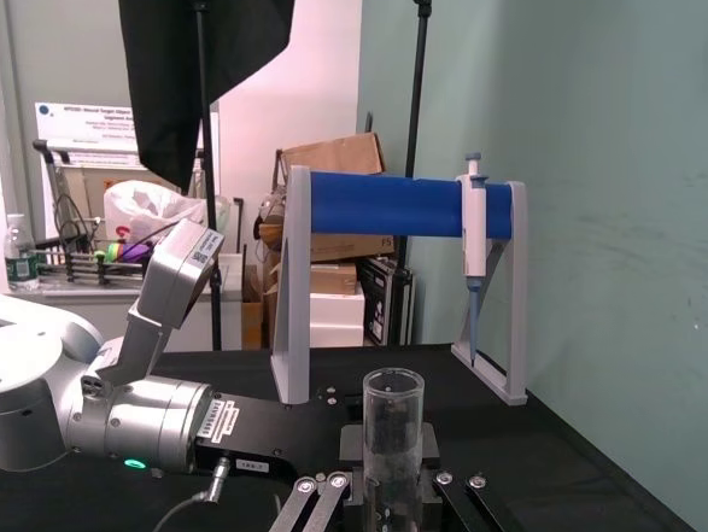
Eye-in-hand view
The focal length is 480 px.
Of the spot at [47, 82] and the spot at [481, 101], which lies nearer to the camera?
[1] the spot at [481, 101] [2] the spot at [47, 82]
1

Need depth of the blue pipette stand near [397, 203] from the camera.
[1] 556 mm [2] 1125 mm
1

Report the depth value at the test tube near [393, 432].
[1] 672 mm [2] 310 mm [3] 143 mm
3

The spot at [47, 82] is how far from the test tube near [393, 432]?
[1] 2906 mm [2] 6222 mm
1

